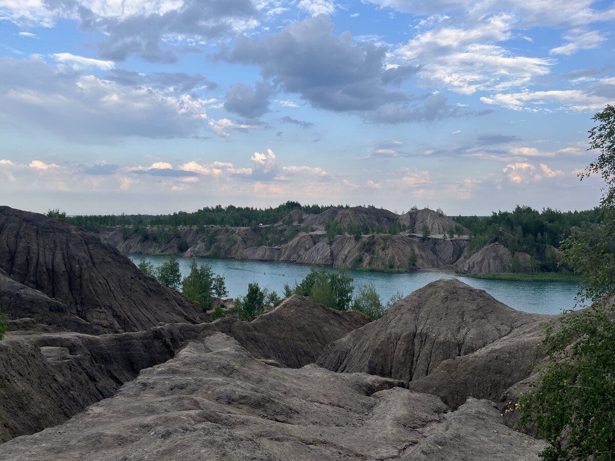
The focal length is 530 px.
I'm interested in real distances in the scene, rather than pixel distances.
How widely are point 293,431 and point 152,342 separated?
60.1ft

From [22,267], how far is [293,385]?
39325 millimetres

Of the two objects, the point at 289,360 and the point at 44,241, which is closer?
the point at 289,360

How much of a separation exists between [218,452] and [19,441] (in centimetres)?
658

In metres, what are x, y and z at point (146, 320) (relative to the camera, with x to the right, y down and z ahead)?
(-15.59, 8.78, 51.47)

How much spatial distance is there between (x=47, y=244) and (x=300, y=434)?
46.8m

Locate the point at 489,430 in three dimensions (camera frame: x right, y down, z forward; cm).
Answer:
(729, 799, 2123)

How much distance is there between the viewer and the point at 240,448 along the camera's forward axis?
47.4 ft

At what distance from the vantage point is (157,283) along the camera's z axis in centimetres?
5791

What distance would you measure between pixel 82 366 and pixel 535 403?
69.7 ft

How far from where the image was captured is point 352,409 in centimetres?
2388

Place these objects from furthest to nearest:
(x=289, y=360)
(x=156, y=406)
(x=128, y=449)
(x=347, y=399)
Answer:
(x=289, y=360) → (x=347, y=399) → (x=156, y=406) → (x=128, y=449)

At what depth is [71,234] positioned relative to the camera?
58.6m

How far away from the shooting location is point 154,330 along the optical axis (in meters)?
34.9

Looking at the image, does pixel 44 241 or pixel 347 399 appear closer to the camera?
pixel 347 399

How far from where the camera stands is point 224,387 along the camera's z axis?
849 inches

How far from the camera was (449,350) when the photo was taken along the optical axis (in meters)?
34.2

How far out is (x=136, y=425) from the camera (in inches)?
661

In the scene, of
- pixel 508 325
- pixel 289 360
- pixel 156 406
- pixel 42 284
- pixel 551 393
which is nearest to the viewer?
pixel 551 393

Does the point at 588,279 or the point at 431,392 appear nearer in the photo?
the point at 588,279

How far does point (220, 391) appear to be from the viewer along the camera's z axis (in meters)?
21.2

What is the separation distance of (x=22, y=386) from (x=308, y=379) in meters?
13.3

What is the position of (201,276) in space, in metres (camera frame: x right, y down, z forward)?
(-15.87, 6.85, 79.19)
